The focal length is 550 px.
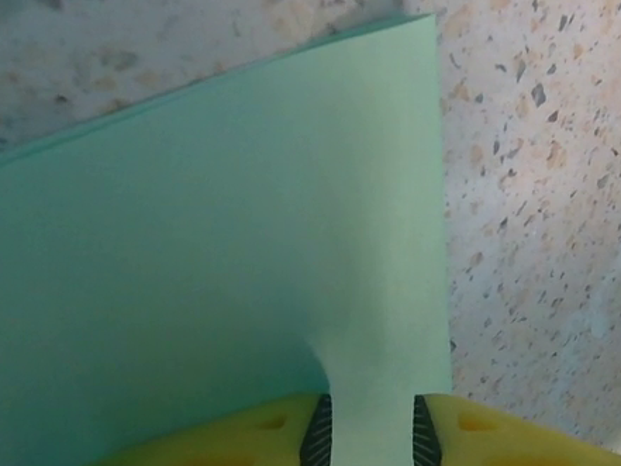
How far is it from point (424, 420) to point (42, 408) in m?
0.050

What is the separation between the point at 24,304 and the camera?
0.189ft

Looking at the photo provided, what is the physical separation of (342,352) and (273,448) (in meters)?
0.022

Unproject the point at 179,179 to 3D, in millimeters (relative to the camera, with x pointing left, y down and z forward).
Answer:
(14, -6, 61)

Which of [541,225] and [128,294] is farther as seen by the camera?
[541,225]

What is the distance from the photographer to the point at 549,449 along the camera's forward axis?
6.7cm

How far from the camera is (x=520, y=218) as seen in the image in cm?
10.6

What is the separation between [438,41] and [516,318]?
73mm

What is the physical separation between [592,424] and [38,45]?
20.7 cm

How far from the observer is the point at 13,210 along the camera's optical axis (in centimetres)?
5.4

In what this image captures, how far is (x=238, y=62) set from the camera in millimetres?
61

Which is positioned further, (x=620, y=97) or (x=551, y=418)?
(x=551, y=418)

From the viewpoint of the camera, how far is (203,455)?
0.232 ft

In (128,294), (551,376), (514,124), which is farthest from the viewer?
(551,376)

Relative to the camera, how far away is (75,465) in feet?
0.228

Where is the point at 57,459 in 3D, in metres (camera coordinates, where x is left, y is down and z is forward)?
(0.030, 0.027, 0.068)

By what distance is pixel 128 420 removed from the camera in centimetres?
7.1

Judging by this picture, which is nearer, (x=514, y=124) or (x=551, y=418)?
(x=514, y=124)

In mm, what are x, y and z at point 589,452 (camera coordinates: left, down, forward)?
(-35, 27, 65)

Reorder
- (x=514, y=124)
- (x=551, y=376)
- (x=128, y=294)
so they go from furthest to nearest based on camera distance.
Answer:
(x=551, y=376), (x=514, y=124), (x=128, y=294)

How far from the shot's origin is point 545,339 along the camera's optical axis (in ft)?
0.450

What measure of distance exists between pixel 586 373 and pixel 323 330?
12.3cm

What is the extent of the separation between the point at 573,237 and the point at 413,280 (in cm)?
5.5
